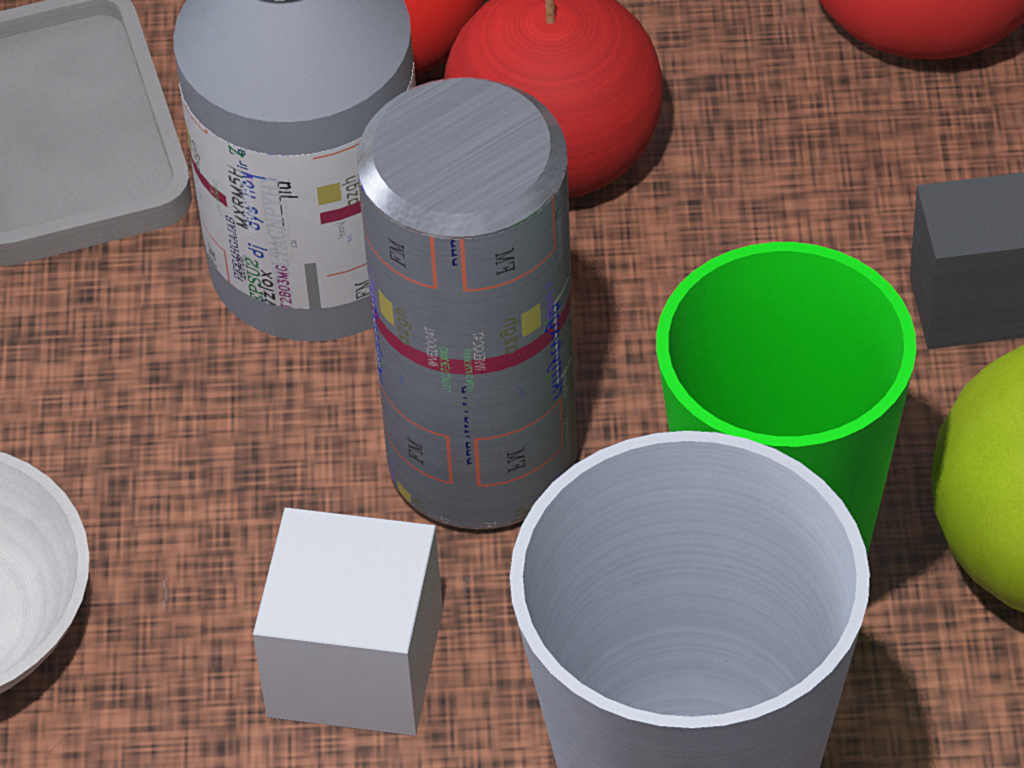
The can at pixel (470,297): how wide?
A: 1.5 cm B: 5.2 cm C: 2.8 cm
B: 5.2 cm
